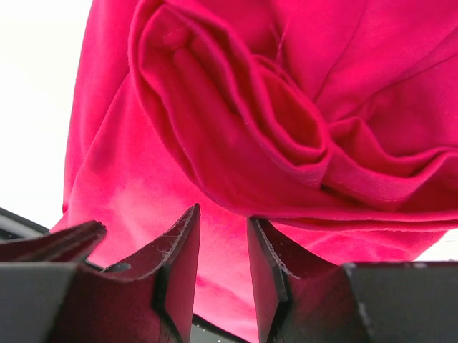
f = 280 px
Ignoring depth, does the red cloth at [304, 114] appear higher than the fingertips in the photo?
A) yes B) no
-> A)
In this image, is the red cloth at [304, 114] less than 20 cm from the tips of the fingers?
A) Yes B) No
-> A)
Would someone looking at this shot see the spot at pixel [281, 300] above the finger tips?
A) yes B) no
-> B)
